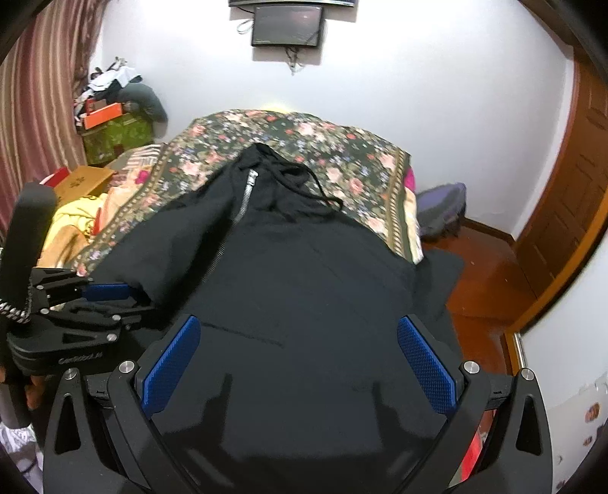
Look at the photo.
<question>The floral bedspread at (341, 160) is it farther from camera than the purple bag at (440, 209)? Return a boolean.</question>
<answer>False</answer>
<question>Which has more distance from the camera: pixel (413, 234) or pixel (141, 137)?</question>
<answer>pixel (141, 137)</answer>
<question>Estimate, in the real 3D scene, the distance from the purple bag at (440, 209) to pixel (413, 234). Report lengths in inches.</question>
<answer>32.9</answer>
